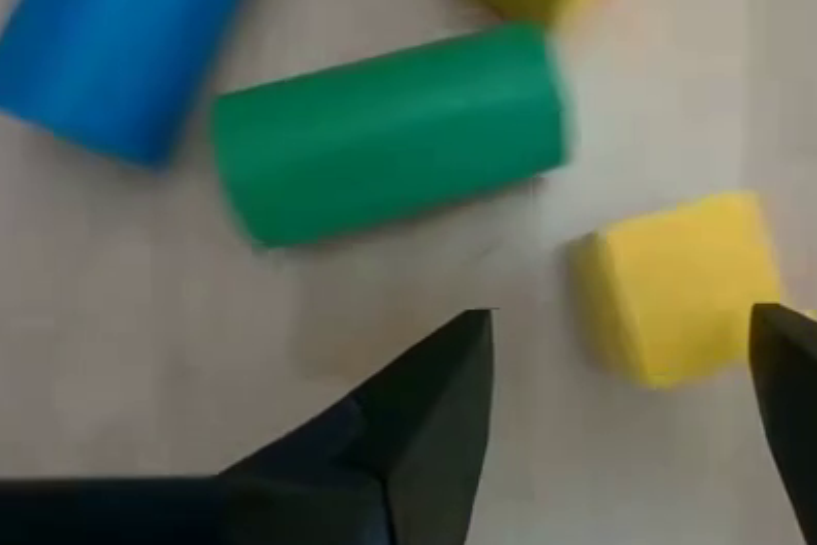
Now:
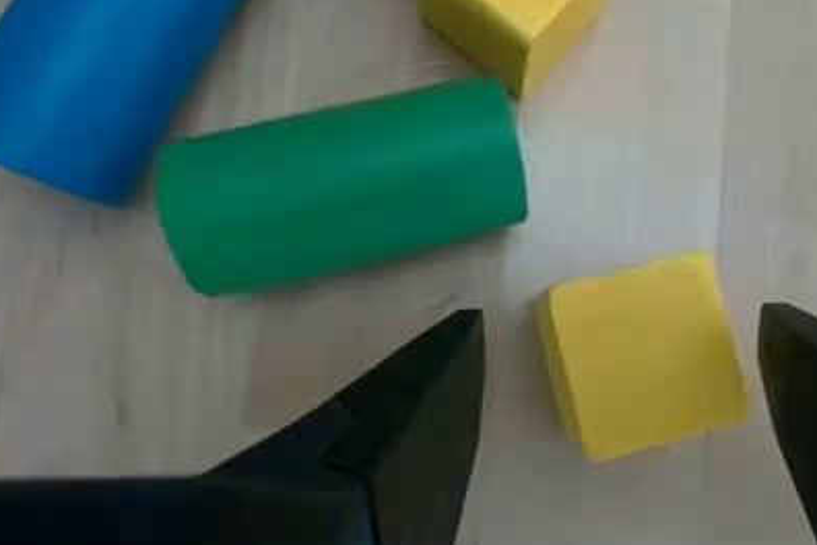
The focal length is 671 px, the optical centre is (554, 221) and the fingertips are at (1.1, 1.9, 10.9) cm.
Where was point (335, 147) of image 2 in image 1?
[383, 97]
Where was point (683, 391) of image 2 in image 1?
[729, 321]
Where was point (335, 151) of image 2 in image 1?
[383, 101]
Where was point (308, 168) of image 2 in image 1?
[358, 118]
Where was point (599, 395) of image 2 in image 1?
[640, 331]
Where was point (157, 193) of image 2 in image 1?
[212, 148]
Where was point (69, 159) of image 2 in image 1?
[109, 120]
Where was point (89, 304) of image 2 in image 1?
[138, 263]
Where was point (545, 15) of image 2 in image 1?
out of view
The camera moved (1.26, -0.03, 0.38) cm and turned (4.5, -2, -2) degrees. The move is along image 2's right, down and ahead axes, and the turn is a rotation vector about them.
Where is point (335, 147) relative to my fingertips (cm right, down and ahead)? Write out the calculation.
Same point in image 1: (383, 97)
Lens distortion: small
With the camera's turn undone = (383, 97) rotated by (-4.5, 2, 2) degrees = (413, 146)
Disparity in x = 413 - 335 = 78 px
Pixels from centre = 413 - 554 = -141 px
Depth = (focal length × move right - pixels from centre × move ahead) / disparity = (671 × 1.26 - (-141) × 0.38) / 78 = (845.46 - (-53.58)) / 78 = 899.04 / 78 = 11.5 cm
Right of the camera = (x - centre x) × depth / focal length = (335 - 554) × 11.5 / 671 = -3.8 cm
Down from the camera = (y - centre y) × depth / focal length = (147 - 221) × 11.5 / 671 = -1.3 cm
From the fingertips = (right, down, depth) - fingertips = (-3.8, -1.3, 11.5) - (1.1, 1.9, 10.9) = (-4.9, -3.2, 0.6) cm
Would closing now pinch that exact spot? no
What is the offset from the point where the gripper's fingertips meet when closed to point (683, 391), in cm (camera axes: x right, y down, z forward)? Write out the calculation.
Same point in image 1: (729, 321)
Lens distortion: small
With the camera's turn undone = (729, 321) rotated by (-4.5, 2, 2) degrees = (753, 384)
Disparity in x = 753 - 683 = 70 px
Pixels from centre = 753 - 554 = 199 px
Depth = (focal length × move right - pixels from centre × move ahead) / disparity = (671 × 1.26 - 199 × 0.38) / 70 = (845.46 - 75.62) / 70 = 769.84 / 70 = 11.0 cm
Right of the camera = (x - centre x) × depth / focal length = (683 - 554) × 11.0 / 671 = 2.1 cm
Down from the camera = (y - centre y) × depth / focal length = (391 - 221) × 11.0 / 671 = 2.8 cm
From the fingertips = (right, down, depth) - fingertips = (2.1, 2.8, 11.0) - (1.1, 1.9, 10.9) = (1.0, 0.9, 0.1) cm
Would closing now pinch that exact spot? yes
